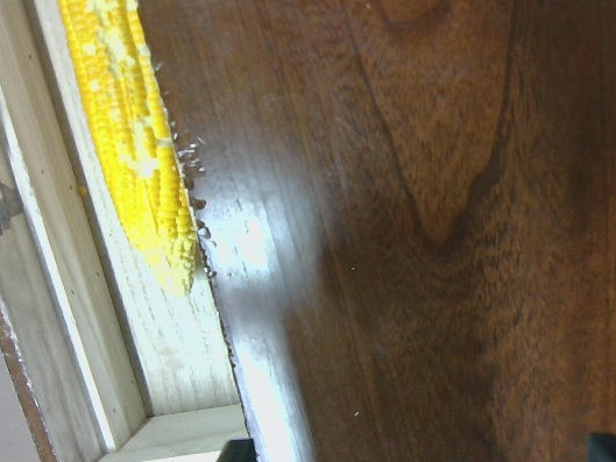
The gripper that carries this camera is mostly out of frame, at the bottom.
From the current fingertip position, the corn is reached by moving 13.1 cm to the left, 11.8 cm up and 10.3 cm forward.
